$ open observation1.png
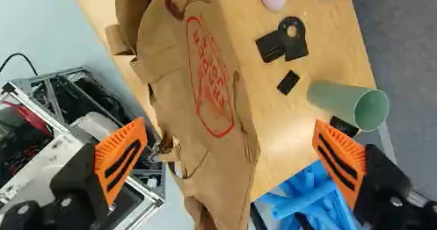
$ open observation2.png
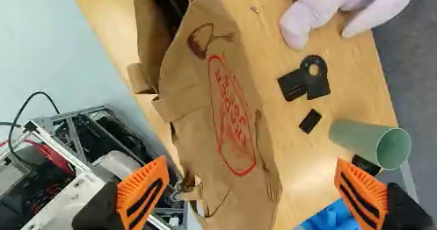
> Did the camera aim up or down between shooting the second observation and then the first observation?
down
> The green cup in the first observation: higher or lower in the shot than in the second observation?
higher
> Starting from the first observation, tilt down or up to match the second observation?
up
